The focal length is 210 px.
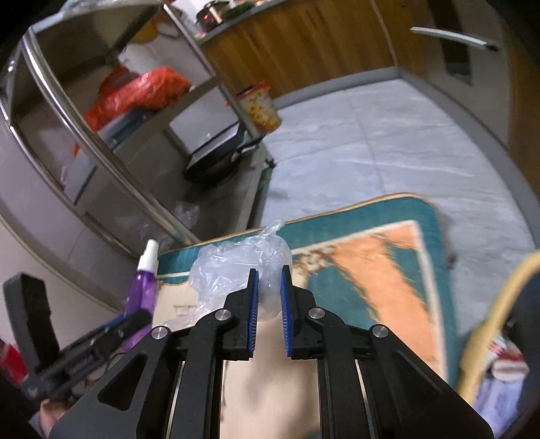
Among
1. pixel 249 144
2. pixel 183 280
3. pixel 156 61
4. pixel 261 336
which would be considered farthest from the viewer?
pixel 156 61

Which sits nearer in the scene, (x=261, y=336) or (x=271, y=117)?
(x=261, y=336)

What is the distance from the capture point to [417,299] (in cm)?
15.6

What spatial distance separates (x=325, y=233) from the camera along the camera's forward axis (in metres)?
0.26

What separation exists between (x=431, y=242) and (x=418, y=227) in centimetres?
2.5

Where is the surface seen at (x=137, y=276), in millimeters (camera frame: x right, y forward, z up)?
(-137, 177, -54)

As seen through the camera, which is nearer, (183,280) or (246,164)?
(183,280)

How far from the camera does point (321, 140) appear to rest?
859mm

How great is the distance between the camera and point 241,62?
1.12m

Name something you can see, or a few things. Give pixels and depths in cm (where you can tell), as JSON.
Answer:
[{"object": "crumpled clear plastic bag", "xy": [236, 266]}, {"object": "orange bag", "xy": [138, 91], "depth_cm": 30.1}, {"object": "steel shelf rack", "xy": [101, 141], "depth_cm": 23.8}]

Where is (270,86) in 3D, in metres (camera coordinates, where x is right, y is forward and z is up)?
(-0.001, 1.249, 0.967)

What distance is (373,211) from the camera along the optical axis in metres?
0.24

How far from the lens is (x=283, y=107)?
136.2cm

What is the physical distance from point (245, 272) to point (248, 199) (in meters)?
0.53

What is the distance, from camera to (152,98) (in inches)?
12.89

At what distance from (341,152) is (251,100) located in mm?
617

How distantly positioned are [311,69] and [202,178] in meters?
1.06

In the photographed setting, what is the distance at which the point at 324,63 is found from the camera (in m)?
1.04
